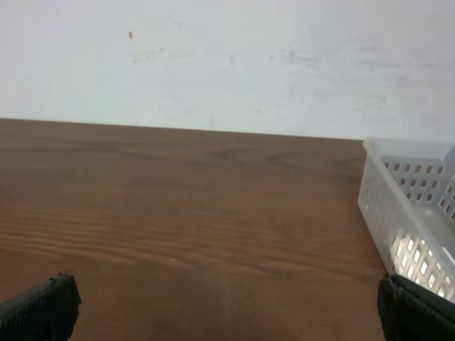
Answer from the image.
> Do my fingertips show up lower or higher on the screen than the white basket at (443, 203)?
lower
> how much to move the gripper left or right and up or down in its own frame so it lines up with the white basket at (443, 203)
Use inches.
right 10.9 inches; down 5.3 inches
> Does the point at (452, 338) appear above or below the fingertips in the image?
below
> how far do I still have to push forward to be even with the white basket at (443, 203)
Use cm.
27.9 centimetres
